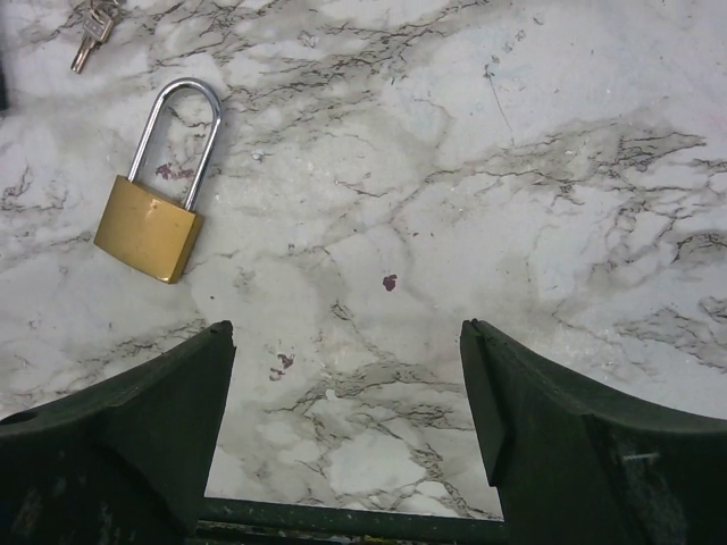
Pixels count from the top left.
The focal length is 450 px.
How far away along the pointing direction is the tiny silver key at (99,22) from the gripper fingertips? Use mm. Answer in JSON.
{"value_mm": 204}
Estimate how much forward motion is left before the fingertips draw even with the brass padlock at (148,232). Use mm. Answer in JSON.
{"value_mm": 103}
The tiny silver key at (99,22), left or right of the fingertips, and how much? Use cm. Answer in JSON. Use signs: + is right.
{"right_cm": -15.3}
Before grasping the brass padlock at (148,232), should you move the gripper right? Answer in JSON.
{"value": false}
